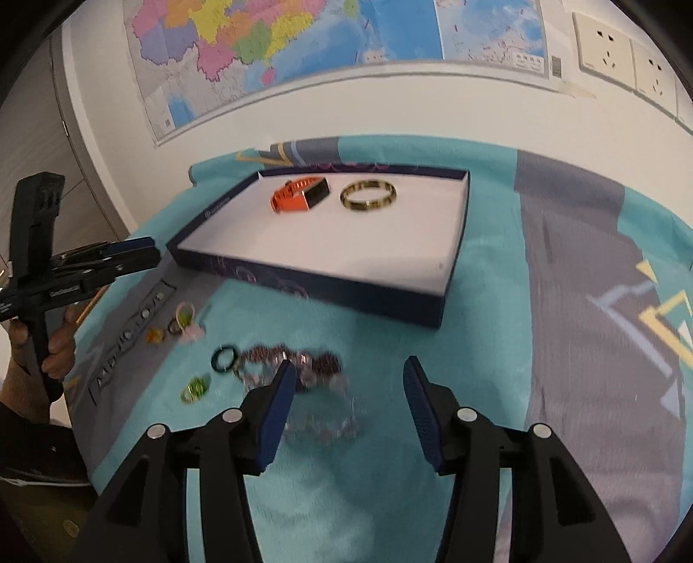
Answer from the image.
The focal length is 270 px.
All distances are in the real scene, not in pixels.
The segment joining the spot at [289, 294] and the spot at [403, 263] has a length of 91mm.
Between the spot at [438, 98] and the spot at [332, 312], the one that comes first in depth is the spot at [332, 312].
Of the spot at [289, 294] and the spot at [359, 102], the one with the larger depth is the spot at [359, 102].
